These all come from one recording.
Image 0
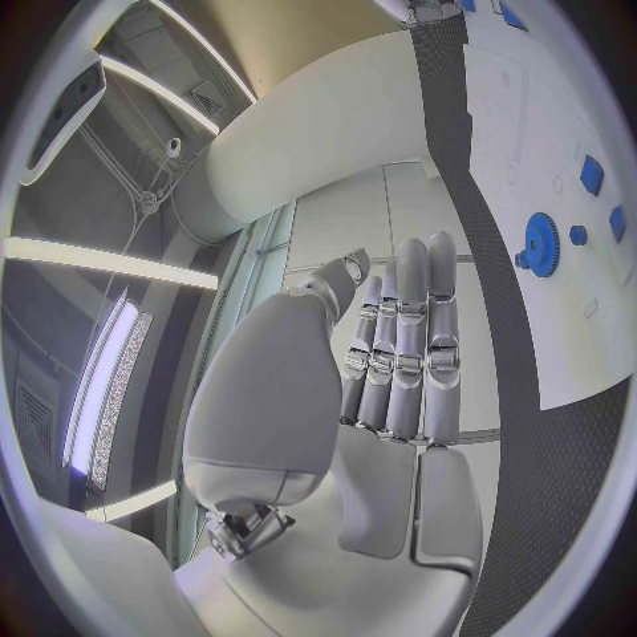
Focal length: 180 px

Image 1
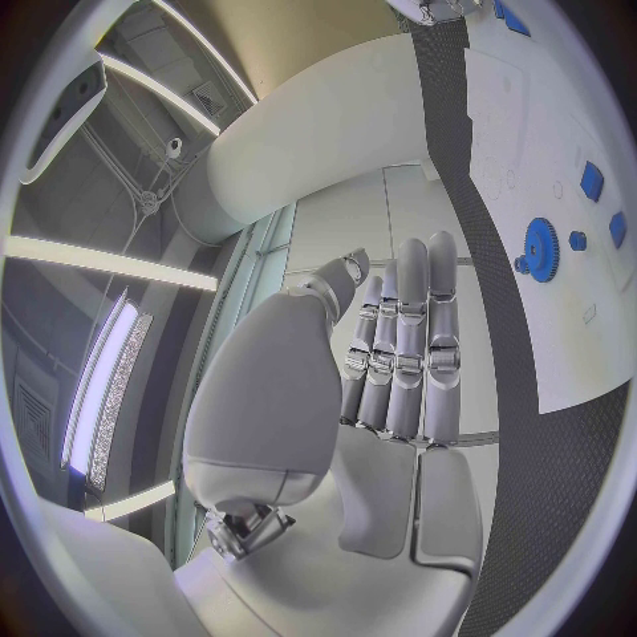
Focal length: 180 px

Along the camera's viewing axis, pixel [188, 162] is 132.5 cm out.
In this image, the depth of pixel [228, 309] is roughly 155.1 cm.
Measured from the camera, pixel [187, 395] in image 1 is 114.9 cm away.
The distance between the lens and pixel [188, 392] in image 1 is 116.1 cm.
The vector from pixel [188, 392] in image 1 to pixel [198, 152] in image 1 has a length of 200.6 cm.
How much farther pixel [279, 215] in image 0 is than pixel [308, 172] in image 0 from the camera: 79.1 cm.
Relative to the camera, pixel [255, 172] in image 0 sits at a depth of 115.6 cm.
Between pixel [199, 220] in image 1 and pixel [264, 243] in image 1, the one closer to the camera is pixel [199, 220] in image 1.
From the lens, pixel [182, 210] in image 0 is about 126.2 cm away.
